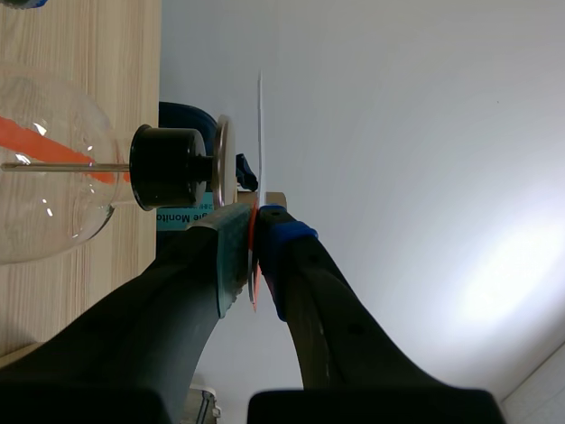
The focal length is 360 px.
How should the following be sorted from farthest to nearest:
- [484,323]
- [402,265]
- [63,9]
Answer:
[484,323] → [402,265] → [63,9]

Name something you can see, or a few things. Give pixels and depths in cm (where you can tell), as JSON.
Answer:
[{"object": "paddle", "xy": [260, 129]}, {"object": "plate", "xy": [221, 166], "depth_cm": 14.2}, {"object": "stopper", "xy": [170, 168], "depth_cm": 14.9}]

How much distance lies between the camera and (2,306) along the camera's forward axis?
0.741 feet

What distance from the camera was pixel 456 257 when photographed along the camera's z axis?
1.344m

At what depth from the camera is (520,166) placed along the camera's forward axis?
1.109m

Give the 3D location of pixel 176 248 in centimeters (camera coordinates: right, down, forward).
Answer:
(-2.8, 1.0, 9.2)

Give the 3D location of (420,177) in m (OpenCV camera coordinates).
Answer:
(0.444, -0.112, 1.129)

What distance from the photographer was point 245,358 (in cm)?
179.8

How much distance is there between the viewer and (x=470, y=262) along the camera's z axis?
1.361 m

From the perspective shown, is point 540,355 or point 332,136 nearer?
point 332,136

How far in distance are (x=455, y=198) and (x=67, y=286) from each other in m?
1.170

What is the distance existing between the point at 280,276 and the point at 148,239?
433 millimetres

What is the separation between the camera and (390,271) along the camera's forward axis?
1.397 m

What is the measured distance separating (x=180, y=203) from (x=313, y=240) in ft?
0.260

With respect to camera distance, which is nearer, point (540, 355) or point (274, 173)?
point (274, 173)

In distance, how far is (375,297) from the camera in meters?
1.501

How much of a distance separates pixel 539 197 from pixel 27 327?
1.414 meters

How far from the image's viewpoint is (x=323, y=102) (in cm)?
98.3
